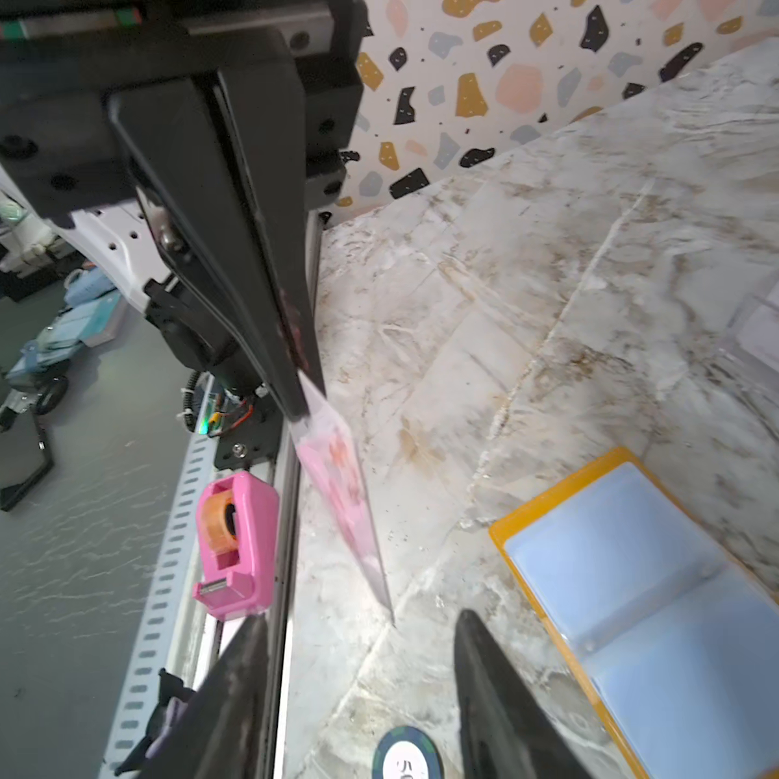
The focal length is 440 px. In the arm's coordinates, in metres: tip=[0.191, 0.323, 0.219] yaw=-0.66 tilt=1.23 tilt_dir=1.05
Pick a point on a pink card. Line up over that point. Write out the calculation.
Pink card: at (324, 442)
Where the gripper would land: (499, 736)
Offset right in the picture ≈ -0.005 m
Offset up in the picture ≈ 0.041 m
Picture right, in the arm's axes = (cos(yaw), sin(yaw)) = (cos(-0.66), sin(-0.66)) = (0.790, -0.613)
Picture up, in the arm's axes = (-sin(yaw), cos(yaw)) = (0.613, 0.790)
Move = offset right × picture right + offset up × picture up = -0.005 × (0.790, -0.613) + 0.041 × (0.613, 0.790) = (0.021, 0.035) m
Target = tip + move = (0.191, 0.323) + (0.021, 0.035) = (0.212, 0.358) m
Distance to move = √(0.021² + 0.035²) = 0.041 m
Already lined up (within 0.02 m)? 0.041 ≥ 0.02, so no
